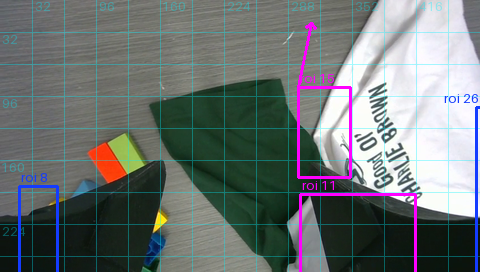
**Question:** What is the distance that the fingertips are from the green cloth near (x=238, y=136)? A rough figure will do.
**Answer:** 18 centimetres

